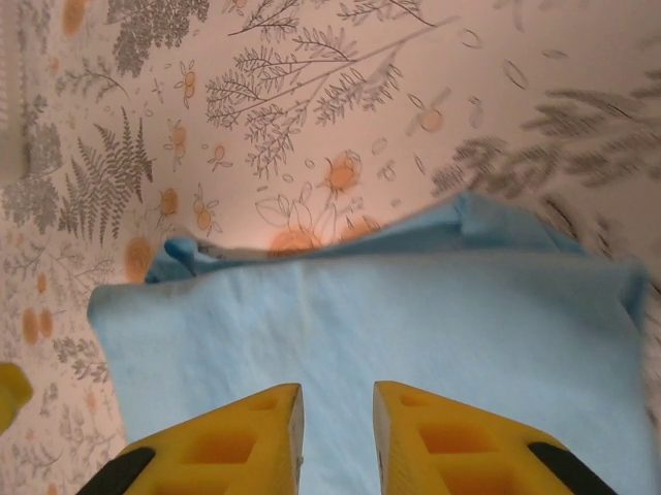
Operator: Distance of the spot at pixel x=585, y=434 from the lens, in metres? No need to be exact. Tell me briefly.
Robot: From the lens, the spot at pixel x=585, y=434 is about 0.13 m away.
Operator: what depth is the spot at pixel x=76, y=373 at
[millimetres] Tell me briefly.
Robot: The spot at pixel x=76, y=373 lies at roughly 352 mm from the camera.
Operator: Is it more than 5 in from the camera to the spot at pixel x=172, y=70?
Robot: yes
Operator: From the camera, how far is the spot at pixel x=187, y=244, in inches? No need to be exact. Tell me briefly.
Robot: The spot at pixel x=187, y=244 is at a depth of 10 in.
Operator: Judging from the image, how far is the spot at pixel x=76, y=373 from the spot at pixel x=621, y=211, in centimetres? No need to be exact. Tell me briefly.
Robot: From the spot at pixel x=76, y=373 to the spot at pixel x=621, y=211 it is 41 cm.
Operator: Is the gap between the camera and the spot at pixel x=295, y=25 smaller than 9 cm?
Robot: no
